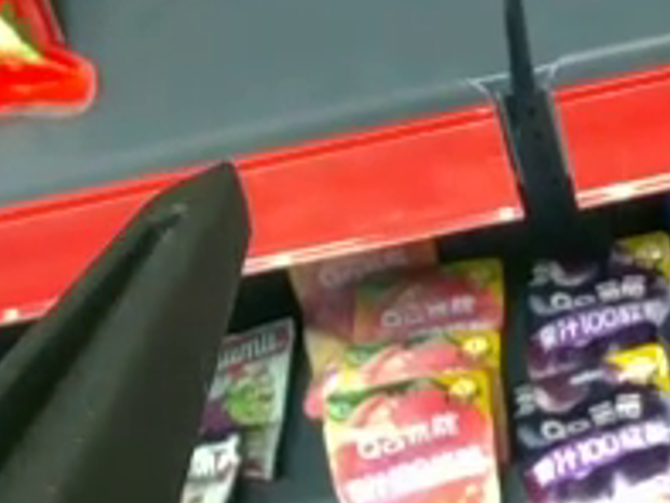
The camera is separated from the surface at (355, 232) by 14.8 in.
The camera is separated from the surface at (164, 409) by 4.4 in.
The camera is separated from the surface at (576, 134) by 13.7 in.
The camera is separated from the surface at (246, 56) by 16.2 in.
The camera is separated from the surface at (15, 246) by 16.3 in.
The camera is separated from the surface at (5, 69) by 16.9 in.
